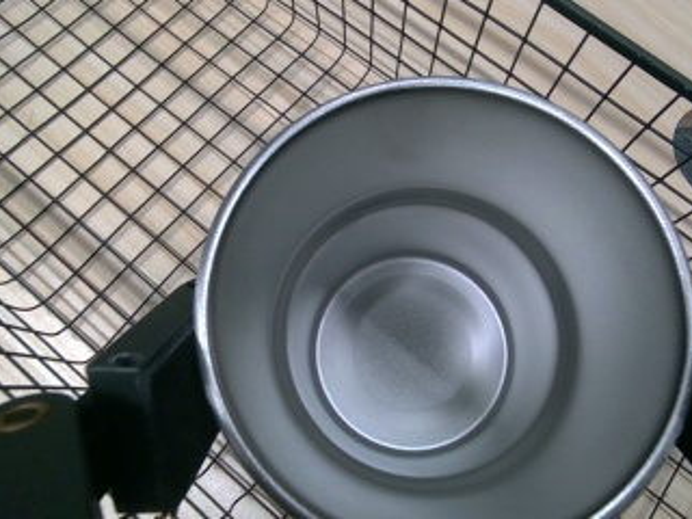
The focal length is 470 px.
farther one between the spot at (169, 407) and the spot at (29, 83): the spot at (29, 83)
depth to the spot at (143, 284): 16 centimetres
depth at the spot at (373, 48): 19 centimetres
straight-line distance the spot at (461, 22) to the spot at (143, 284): 16 centimetres
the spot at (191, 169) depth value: 17 centimetres
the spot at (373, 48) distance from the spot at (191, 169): 9 centimetres
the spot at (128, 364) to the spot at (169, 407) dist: 1 centimetre
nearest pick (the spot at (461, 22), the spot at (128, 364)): the spot at (128, 364)
